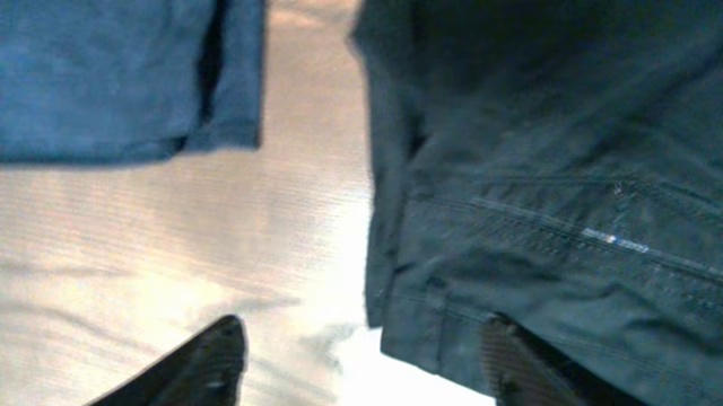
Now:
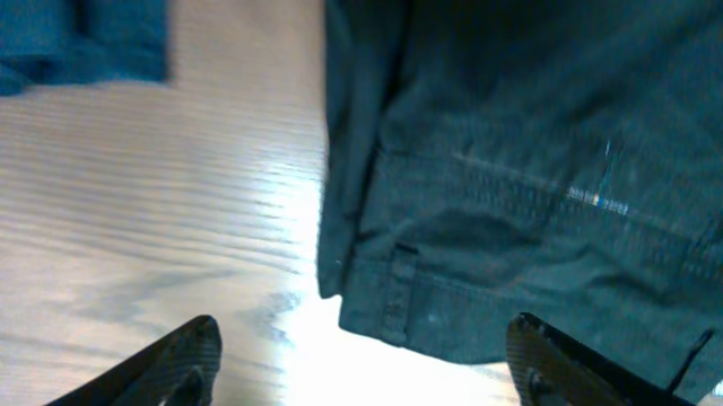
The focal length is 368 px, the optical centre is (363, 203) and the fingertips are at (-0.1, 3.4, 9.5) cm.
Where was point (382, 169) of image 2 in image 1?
[412, 211]
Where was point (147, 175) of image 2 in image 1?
[237, 220]
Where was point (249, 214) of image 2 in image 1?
[311, 251]
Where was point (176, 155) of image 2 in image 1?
[260, 204]
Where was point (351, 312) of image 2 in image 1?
[391, 338]
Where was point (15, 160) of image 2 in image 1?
[155, 209]
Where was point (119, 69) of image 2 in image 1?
[225, 142]
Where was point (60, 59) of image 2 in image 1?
[191, 137]
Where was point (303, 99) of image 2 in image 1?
[353, 157]
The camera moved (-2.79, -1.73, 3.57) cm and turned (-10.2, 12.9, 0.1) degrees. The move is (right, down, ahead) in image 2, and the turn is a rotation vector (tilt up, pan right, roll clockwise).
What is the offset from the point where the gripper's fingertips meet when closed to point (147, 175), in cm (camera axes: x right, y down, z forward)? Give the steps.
In image 1: (237, 220)
Lens distortion: small
Without the rotation = (237, 220) rotated by (10.2, -12.9, -0.1) degrees = (133, 152)
Shift in y = 152 - 175 = -23 px
Pixels from centre = 152 - 203 = -51 px
Depth = (focal length * move down - pixels from centre * move ahead) / shift = (368 * (-1.73) - (-51) * 3.57) / (-23) = (-636.64 - (-182.07)) / (-23) = -454.57 / (-23) = 19.8 cm
Right of the camera = (x - centre x) * depth / focal length = (147 - 363) * 19.8 / 368 = -11.6 cm
Down from the camera = (y - centre y) * depth / focal length = (175 - 203) * 19.8 / 368 = -1.5 cm
From the fingertips = (right, down, depth) - fingertips = (-11.6, -1.5, 19.8) - (-0.1, 3.4, 9.5) = (-11.5, -4.9, 10.3) cm
Between the fingers? no
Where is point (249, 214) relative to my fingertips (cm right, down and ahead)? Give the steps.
In image 1: (311, 251)
Lens distortion: small
Without the rotation = (311, 251) rotated by (10.2, -12.9, -0.1) degrees = (223, 186)
Shift in y = 186 - 214 = -28 px
Pixels from centre = 186 - 203 = -17 px
Depth = (focal length * move down - pixels from centre * move ahead) / shift = (368 * (-1.73) - (-17) * 3.57) / (-28) = (-636.64 - (-60.69)) / (-28) = -575.95 / (-28) = 20.6 cm
Right of the camera = (x - centre x) * depth / focal length = (249 - 363) * 20.6 / 368 = -6.4 cm
Down from the camera = (y - centre y) * depth / focal length = (214 - 203) * 20.6 / 368 = 0.6 cm
From the fingertips = (right, down, depth) - fingertips = (-6.4, 0.6, 20.6) - (-0.1, 3.4, 9.5) = (-6.3, -2.8, 11.1) cm
Between the fingers? no
